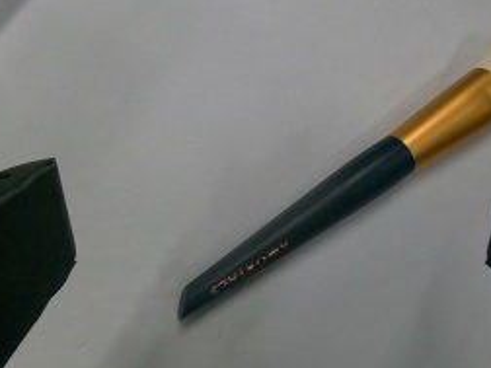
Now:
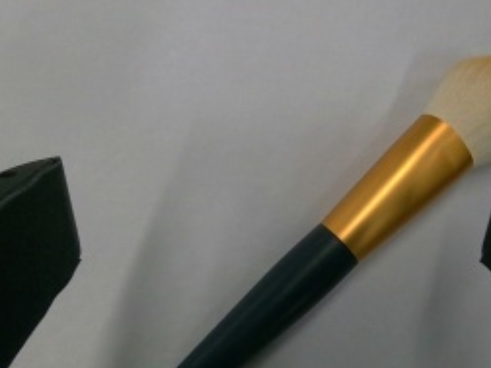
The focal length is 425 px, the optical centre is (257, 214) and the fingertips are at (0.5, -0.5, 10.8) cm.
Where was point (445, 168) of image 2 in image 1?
[488, 106]
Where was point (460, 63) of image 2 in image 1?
out of view
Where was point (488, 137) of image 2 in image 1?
out of view
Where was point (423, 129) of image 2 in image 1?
[472, 78]
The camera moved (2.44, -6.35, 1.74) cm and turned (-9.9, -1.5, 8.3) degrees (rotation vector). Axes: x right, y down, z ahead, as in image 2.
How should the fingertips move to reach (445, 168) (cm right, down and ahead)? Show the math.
Match in image 1: (488, 106)
Lens distortion: small
Corrected for the turn = (488, 106) rotated by (9.9, 1.5, -8.3) degrees = (494, -16)
Disparity in y = -16 − 168 = -184 px
Pixels from centre = -16 − 214 = -230 px
Depth = (focal length × move down − pixels from centre × move ahead) / disparity = (425 × (-6.35) − (-230) × 1.74) / (-184) = (-2698.75 − (-400.2)) / (-184) = -2298.55 / (-184) = 12.5 cm
Right of the camera = (x − centre x) × depth / focal length = (445 − 257) × 12.5 / 425 = 5.5 cm
Down from the camera = (y − centre y) × depth / focal length = (168 − 214) × 12.5 / 425 = -1.4 cm
From the fingertips = (right, down, depth) − fingertips = (5.5, -1.4, 12.5) − (0.5, -0.5, 10.8) = (5.0, -0.9, 1.7) cm
Between the fingers? no
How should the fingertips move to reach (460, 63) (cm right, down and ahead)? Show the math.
Match in image 1: out of view, so can't triangulate
Estimated depth ≈ 13.5 cm
Right of the camera = (x − centre x) × depth / focal length = (460 − 257) × 13.5 / 425 = 6.4 cm
Down from the camera = (y − centre y) × depth / focal length = (63 − 214) × 13.5 / 425 = -4.8 cm
From the fingertips = (right, down, depth) − fingertips = (6.4, -4.8, 13.5) − (0.5, -0.5, 10.8) = (5.9, -4.3, 2.7) cm
Between the fingers? no
